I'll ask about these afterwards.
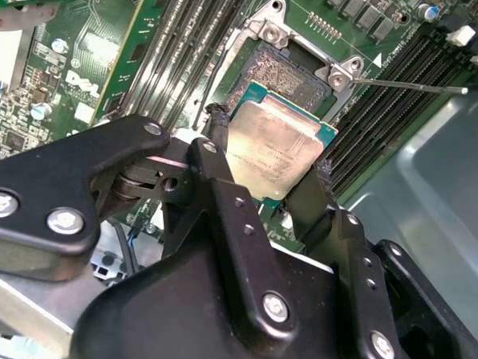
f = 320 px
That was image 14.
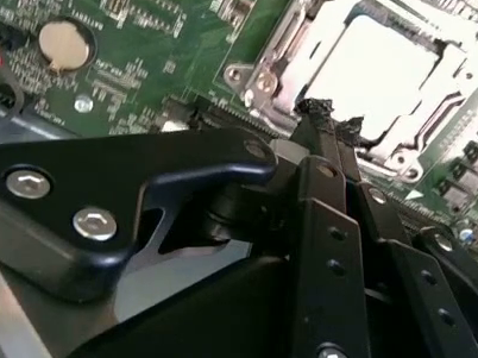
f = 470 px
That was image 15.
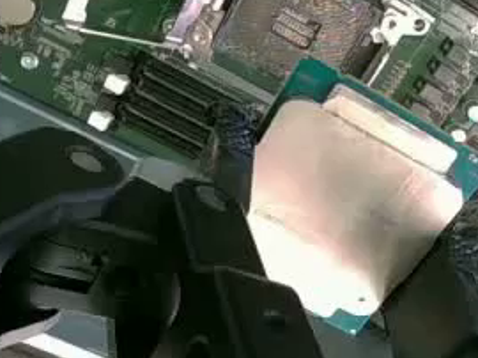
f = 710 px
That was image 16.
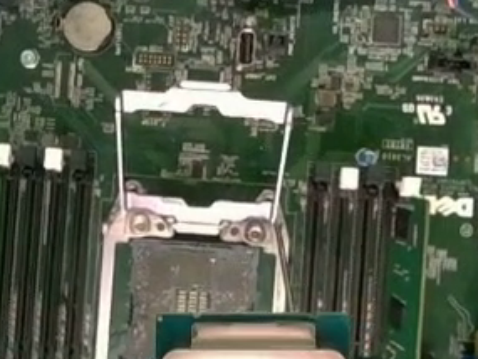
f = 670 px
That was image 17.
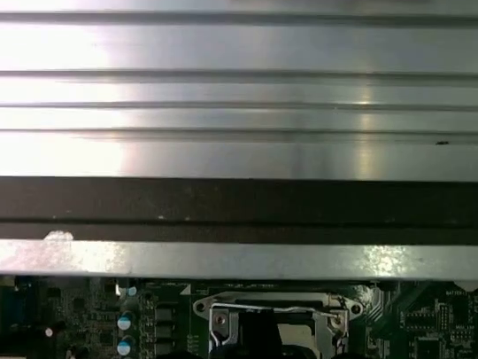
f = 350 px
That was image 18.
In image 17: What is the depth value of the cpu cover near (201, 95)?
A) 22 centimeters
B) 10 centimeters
A) 22 centimeters
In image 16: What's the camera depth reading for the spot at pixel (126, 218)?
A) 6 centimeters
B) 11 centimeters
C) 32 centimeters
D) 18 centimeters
B) 11 centimeters
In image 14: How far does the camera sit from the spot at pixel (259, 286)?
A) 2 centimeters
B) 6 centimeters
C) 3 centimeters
B) 6 centimeters
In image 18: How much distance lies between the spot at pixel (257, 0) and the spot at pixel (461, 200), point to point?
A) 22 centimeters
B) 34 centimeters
A) 22 centimeters
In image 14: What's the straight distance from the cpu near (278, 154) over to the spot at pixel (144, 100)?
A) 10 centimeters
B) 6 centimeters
A) 10 centimeters
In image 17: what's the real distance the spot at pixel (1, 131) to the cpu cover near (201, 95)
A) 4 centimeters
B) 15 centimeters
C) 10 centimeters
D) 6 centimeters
C) 10 centimeters
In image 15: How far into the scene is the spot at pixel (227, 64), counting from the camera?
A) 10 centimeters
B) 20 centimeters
B) 20 centimeters
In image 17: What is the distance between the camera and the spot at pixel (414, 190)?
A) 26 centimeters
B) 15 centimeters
A) 26 centimeters
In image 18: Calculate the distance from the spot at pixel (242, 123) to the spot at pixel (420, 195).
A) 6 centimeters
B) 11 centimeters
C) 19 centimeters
C) 19 centimeters
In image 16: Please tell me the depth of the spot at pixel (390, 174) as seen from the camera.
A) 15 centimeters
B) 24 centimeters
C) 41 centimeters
A) 15 centimeters
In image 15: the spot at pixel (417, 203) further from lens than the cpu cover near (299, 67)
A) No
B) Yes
B) Yes
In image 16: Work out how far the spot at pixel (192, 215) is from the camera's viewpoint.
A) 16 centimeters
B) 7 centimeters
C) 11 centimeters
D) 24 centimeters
C) 11 centimeters
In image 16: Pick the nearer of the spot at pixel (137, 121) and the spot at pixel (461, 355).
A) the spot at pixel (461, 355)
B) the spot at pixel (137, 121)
A) the spot at pixel (461, 355)
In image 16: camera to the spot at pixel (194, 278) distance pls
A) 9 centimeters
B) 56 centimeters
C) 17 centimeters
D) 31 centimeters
A) 9 centimeters
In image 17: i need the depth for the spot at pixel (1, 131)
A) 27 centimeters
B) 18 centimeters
A) 27 centimeters
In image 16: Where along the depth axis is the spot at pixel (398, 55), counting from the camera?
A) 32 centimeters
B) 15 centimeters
A) 32 centimeters
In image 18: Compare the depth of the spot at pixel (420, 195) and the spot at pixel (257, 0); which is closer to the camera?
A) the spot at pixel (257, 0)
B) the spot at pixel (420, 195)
B) the spot at pixel (420, 195)
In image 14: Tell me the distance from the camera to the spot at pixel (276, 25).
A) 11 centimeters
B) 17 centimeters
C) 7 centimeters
B) 17 centimeters
